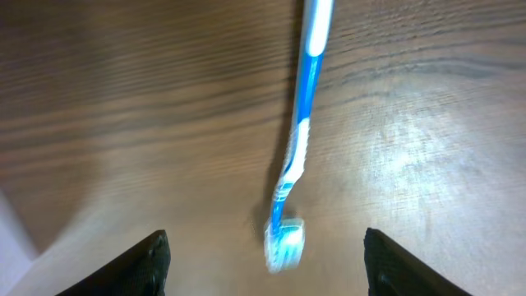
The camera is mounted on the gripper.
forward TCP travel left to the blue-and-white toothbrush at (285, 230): 3 in
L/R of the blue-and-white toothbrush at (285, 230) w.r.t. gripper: right
